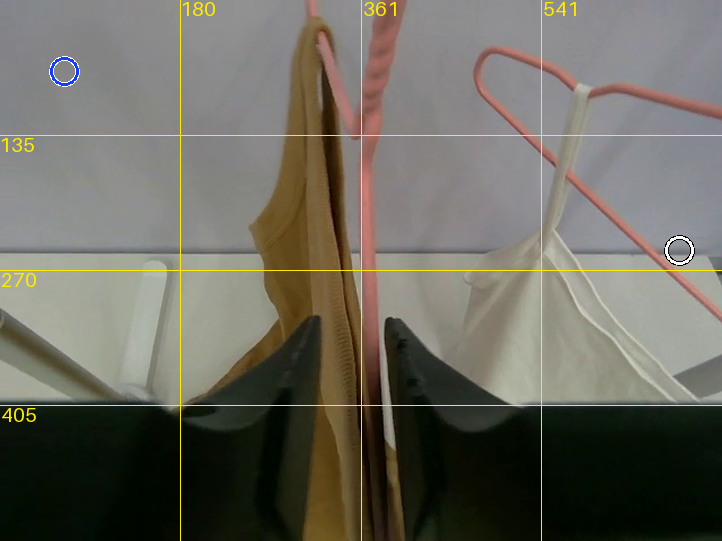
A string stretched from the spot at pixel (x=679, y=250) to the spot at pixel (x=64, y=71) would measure 0.764 m.
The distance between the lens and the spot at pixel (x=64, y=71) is 0.334 m.
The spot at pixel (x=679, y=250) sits 0.635 m from the camera.
